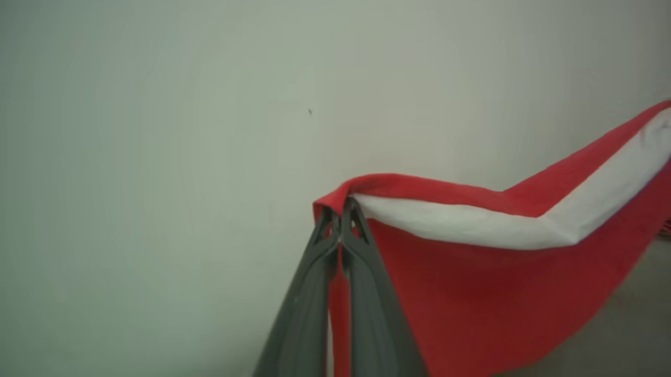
the point at (88, 286) depth value (cm) = 27.2
viewer distance to the point at (65, 296) (cm) = 26.5
range to the point at (150, 323) (cm) = 30.7
the point at (154, 254) camera depth (cm) = 29.9
the point at (115, 223) depth from viewpoint (cm) = 27.8
the point at (124, 310) → the point at (115, 223) length (cm) = 10.6
